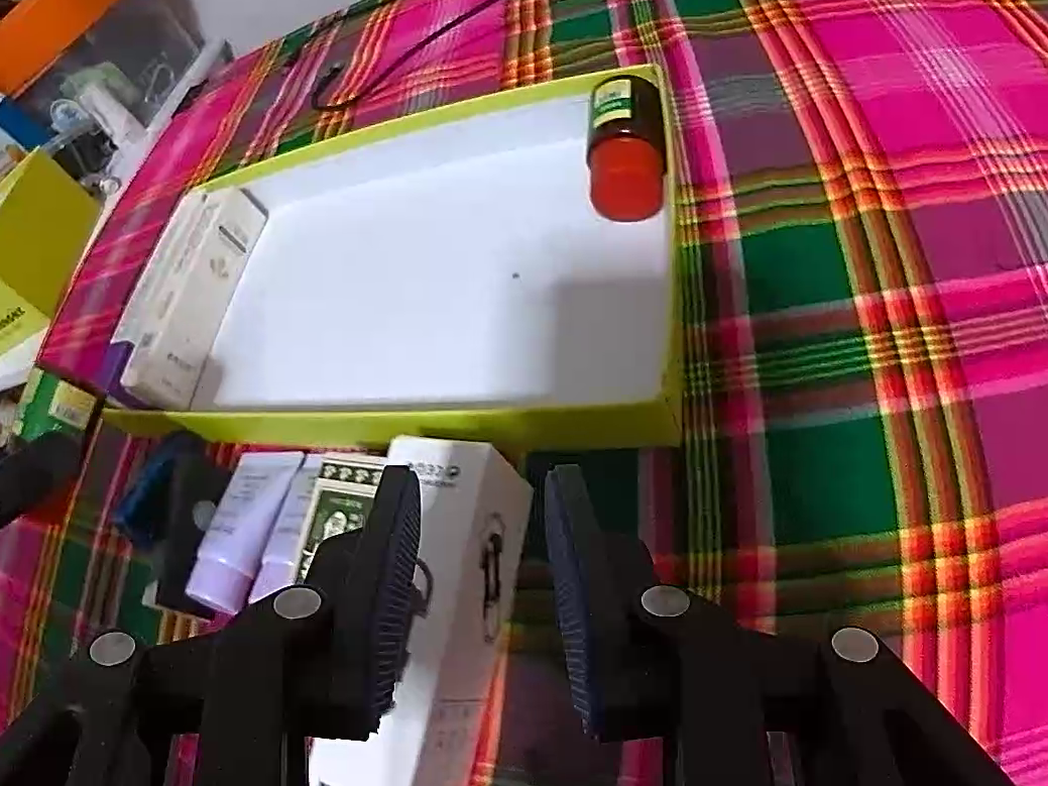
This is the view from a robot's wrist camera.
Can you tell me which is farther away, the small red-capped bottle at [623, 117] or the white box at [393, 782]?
The small red-capped bottle.
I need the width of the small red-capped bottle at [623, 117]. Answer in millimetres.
Approximately 28 millimetres.
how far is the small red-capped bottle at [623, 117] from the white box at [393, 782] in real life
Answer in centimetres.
Approximately 22 centimetres.
